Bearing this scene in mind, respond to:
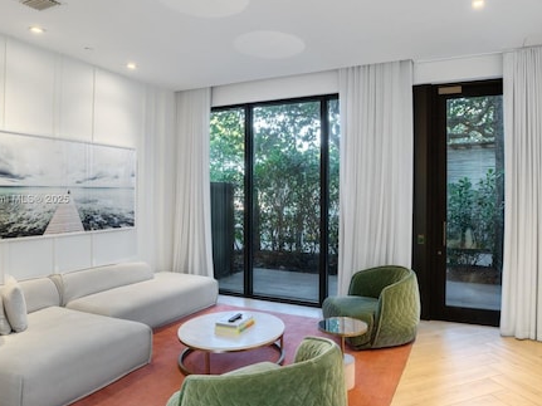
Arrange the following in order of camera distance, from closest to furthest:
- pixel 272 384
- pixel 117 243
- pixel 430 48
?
pixel 272 384, pixel 430 48, pixel 117 243

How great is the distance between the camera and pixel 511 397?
7.98ft

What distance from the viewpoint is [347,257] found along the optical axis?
4267 mm

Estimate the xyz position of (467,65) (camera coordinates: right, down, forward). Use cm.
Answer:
(217, -151, 375)

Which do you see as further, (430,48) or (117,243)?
(117,243)

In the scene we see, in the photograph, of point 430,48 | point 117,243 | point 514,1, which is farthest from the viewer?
point 117,243

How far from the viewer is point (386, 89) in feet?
13.3

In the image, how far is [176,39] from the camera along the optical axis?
363 cm

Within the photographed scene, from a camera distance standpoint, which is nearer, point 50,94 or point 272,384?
point 272,384

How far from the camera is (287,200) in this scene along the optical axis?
4.94 m

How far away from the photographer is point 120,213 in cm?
473

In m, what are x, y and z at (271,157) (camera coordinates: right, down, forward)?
(0.02, -0.63, 5.08)

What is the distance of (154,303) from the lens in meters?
3.98

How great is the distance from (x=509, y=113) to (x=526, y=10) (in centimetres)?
108

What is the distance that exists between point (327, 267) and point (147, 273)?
228 centimetres

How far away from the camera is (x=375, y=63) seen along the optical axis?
4.08 metres

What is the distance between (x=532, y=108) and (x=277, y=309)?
3678 mm

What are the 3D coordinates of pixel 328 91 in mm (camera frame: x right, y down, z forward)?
(751, -1422, 4525)

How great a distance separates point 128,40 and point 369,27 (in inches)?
91.4

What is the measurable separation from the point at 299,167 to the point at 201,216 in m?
1.62

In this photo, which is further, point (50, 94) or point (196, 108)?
point (196, 108)

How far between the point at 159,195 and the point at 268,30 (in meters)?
2.97

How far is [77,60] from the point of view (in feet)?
14.0
